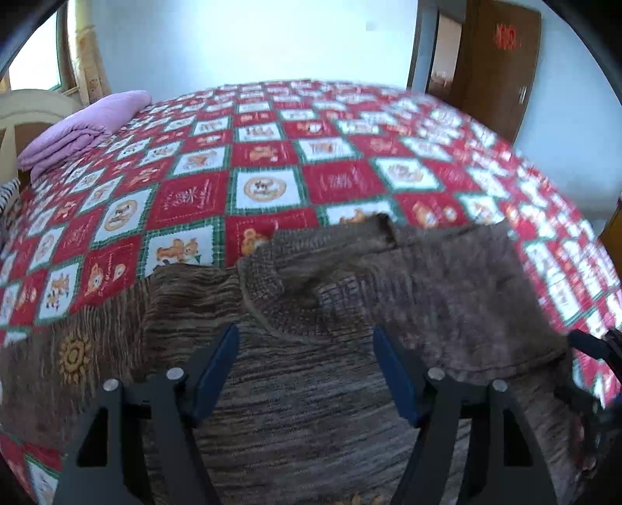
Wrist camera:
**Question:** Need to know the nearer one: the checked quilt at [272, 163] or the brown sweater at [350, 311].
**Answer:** the brown sweater

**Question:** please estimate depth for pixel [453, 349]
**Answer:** 14.2 centimeters

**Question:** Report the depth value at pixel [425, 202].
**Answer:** 24.8 centimeters

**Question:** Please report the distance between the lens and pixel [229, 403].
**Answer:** 12.4 centimeters

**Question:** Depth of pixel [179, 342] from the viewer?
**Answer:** 14.4 centimeters

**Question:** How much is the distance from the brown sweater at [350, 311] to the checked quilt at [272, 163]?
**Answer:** 22.8 centimeters

